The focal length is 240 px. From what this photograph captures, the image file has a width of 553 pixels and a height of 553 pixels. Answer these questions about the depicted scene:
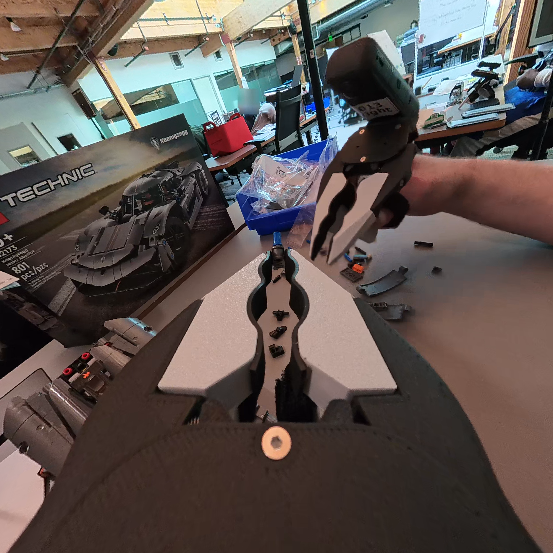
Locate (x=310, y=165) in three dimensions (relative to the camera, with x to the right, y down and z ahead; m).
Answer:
(0.082, -0.269, 0.578)

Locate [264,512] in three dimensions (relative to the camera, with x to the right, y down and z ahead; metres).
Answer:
(-0.002, 0.040, 0.040)

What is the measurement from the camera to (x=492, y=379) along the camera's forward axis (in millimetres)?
196

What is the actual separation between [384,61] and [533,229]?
23.7cm

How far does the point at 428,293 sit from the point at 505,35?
6115 millimetres

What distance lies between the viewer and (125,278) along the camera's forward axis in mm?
436

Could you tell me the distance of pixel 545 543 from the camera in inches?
5.13

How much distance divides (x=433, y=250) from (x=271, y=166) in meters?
0.389

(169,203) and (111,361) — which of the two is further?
(169,203)

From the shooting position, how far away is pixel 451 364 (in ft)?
0.705

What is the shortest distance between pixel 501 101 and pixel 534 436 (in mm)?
1907

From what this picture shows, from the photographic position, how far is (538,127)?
1.144 meters

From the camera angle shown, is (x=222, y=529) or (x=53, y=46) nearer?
(x=222, y=529)

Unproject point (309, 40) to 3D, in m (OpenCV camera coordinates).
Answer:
(0.162, -1.156, 1.173)

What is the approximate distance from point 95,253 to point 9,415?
0.905ft

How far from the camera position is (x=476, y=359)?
0.212m

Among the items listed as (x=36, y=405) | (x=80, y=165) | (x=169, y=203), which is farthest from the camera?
(x=169, y=203)

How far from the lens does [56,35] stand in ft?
15.028

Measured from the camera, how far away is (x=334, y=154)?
0.474 metres

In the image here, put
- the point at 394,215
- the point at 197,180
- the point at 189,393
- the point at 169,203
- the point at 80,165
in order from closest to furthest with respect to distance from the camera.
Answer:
the point at 189,393, the point at 394,215, the point at 80,165, the point at 169,203, the point at 197,180

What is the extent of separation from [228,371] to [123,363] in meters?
0.191

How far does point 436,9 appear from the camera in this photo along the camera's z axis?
377.4 cm

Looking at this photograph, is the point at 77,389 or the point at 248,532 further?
the point at 77,389
